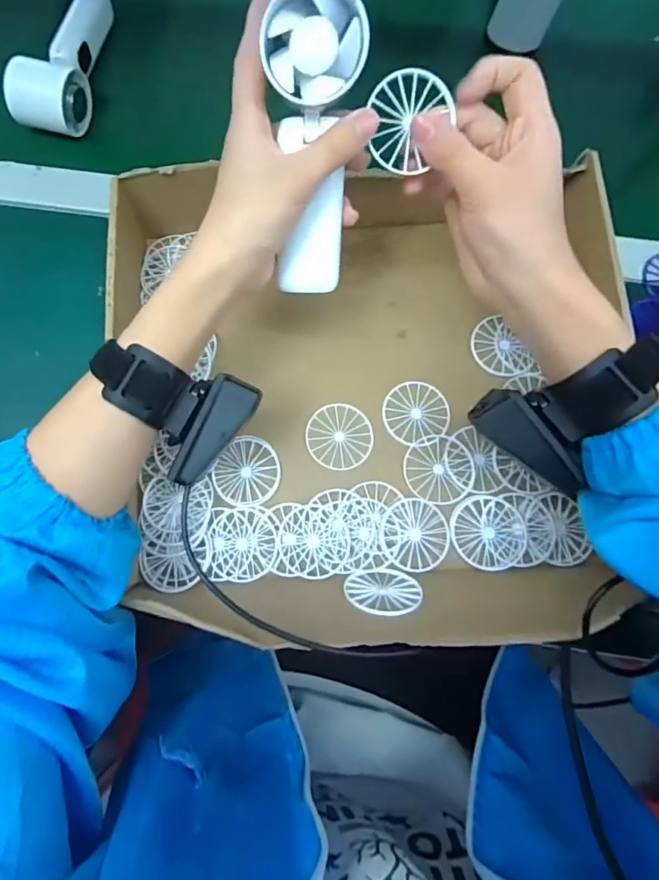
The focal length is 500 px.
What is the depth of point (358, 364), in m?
0.317
